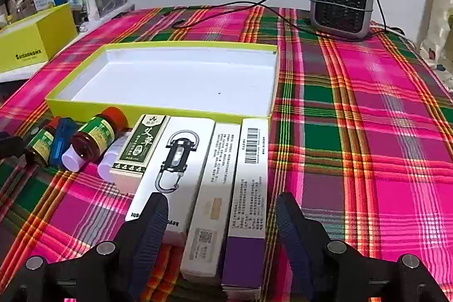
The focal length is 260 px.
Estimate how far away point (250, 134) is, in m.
0.206
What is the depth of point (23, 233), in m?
0.170
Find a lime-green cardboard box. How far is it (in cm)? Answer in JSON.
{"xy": [33, 39], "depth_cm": 43.0}
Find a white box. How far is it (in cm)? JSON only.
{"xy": [201, 257], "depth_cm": 13.5}
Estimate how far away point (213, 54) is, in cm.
35.3
